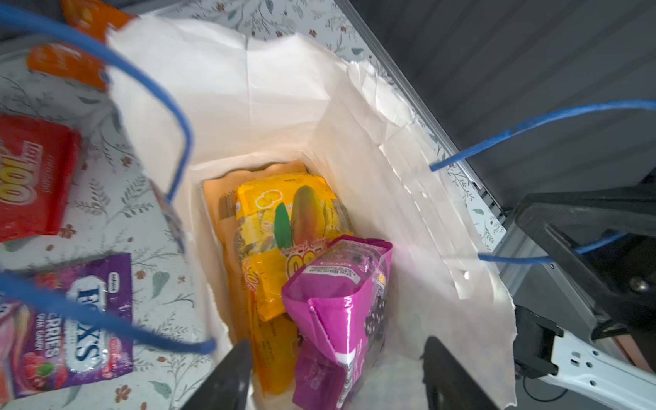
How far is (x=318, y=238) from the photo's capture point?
31.5 centimetres

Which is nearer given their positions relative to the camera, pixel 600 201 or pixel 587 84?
pixel 600 201

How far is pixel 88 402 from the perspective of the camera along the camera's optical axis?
313mm

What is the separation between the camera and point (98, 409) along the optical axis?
31.4cm

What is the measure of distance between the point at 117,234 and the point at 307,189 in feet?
0.869

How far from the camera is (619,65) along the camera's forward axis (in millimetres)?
357

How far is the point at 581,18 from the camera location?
362mm

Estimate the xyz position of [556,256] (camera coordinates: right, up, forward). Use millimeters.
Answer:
(131, -27, 144)

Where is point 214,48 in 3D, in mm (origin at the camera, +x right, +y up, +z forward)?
(-71, 92, 166)

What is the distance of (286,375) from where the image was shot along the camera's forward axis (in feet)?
0.897

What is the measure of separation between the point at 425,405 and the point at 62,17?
679mm

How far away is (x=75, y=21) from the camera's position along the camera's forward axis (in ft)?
1.236

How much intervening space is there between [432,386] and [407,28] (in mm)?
661

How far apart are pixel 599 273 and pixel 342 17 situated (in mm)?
611

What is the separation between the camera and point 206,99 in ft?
0.656

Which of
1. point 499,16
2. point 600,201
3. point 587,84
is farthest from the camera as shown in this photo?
point 499,16

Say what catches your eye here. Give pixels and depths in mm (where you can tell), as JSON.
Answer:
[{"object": "purple grape packet", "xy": [339, 293], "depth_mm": 200}, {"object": "red packet", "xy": [26, 181]}, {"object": "blue cord handle", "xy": [174, 109]}]

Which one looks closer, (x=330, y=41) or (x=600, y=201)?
(x=600, y=201)
